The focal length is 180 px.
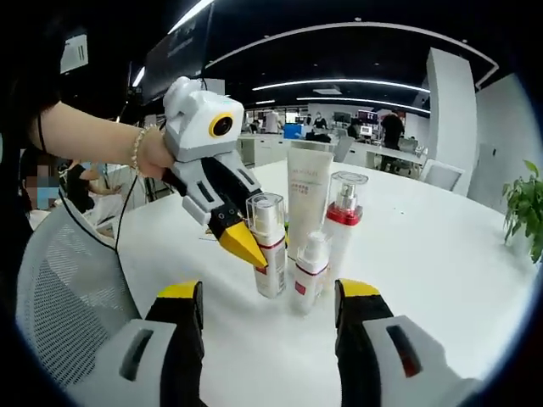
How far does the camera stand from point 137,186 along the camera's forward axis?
142.7cm

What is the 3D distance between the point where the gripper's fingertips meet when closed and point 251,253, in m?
0.038

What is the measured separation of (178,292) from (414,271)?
0.360 metres

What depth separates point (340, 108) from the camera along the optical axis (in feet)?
16.363

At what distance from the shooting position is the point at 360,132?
4421mm

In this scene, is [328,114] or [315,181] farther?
[328,114]

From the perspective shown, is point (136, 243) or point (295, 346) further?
point (136, 243)

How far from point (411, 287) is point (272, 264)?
25.1 cm

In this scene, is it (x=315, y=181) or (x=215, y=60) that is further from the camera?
(x=215, y=60)

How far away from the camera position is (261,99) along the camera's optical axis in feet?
17.158

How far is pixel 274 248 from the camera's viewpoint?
6.26 inches

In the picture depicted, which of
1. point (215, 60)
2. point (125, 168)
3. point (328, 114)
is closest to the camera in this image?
point (125, 168)

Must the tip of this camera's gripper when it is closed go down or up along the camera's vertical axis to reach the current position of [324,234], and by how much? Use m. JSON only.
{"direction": "up", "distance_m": 0.026}

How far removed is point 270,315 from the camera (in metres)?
0.201

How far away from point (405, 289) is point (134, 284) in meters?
0.455

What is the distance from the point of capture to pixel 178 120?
0.486ft

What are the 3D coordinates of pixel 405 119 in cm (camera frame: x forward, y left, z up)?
(422.8, -460.0, 283.3)

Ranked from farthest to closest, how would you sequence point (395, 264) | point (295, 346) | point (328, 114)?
point (328, 114) > point (395, 264) > point (295, 346)

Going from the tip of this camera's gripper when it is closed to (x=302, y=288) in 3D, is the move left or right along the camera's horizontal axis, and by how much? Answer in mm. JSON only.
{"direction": "right", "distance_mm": 25}

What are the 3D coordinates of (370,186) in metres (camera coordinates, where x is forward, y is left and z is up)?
(0.661, -0.421, 0.075)

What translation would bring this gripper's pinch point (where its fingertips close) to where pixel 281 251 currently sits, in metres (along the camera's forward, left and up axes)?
(0.041, 0.000, 0.010)

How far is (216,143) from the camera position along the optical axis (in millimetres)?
175

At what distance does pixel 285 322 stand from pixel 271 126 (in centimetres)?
517.6

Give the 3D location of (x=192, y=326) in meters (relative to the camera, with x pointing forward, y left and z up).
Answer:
(0.064, 0.036, -0.058)

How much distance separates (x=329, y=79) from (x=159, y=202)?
5.325 metres

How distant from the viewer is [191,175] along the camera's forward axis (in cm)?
16.4

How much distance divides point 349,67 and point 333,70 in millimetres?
477
